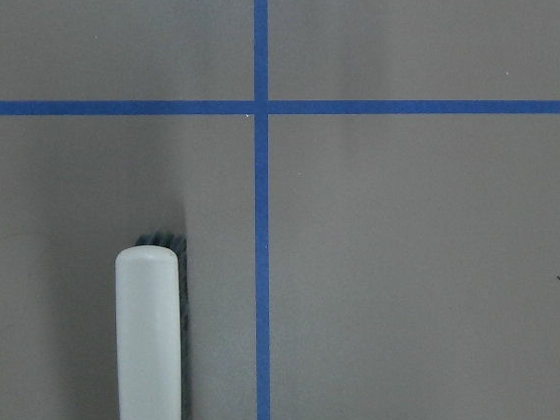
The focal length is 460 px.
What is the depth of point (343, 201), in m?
0.342
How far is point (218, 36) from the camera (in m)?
0.329
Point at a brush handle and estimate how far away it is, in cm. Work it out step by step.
Location: (147, 295)
Edge pixels: (117, 335), (179, 334)
Span in the image = sqrt((179 - 117)^2 + (335 - 334)^2) = 62 px
Real span ≈ 3.7 cm
Distance = focal length * real span / span in the image = 460 * 3.7 / 62 = 27.5 cm
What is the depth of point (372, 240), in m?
0.345
